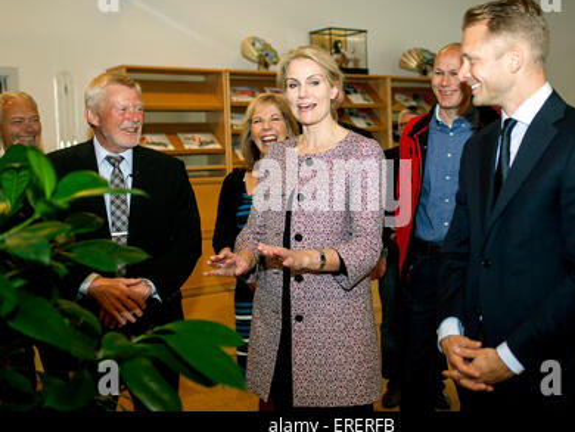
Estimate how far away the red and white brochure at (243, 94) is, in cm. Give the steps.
Edge pixels: (230, 92), (260, 93)
Physical size ≈ 31.8 cm
Apparent size = sqrt((260 - 230)^2 + (93 - 92)^2) = 30 px
Focal length ≈ 610 px
Distance = focal length * physical size / apparent size = 610 * 31.8 / 30 = 646.6 cm
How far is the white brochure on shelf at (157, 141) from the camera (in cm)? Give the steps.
Edge pixels: (141, 144), (173, 145)
Physical size ≈ 31.2 cm
Apparent size = sqrt((173 - 141)^2 + (145 - 144)^2) = 32 px
Distance = focal length * physical size / apparent size = 610 * 31.2 / 32 = 594.8 cm
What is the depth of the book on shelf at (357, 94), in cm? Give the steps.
Edge pixels: (347, 85), (366, 104)
Physical size ≈ 31.9 cm
Apparent size = sqrt((366 - 347)^2 + (104 - 85)^2) = 27 px
Distance = focal length * physical size / apparent size = 610 * 31.9 / 27 = 720.7 cm
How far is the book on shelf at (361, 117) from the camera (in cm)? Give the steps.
Edge pixels: (348, 115), (375, 123)
Physical size ≈ 34.7 cm
Apparent size = sqrt((375 - 348)^2 + (123 - 115)^2) = 28 px
Distance = focal length * physical size / apparent size = 610 * 34.7 / 28 = 756.0 cm
